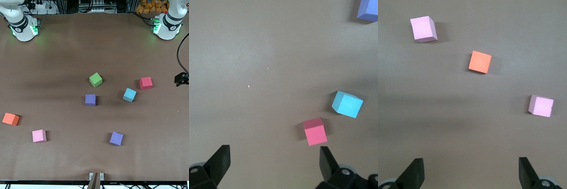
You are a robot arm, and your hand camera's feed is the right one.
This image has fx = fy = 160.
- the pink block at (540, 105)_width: 3.1 inches.
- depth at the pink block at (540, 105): 21.5 inches.
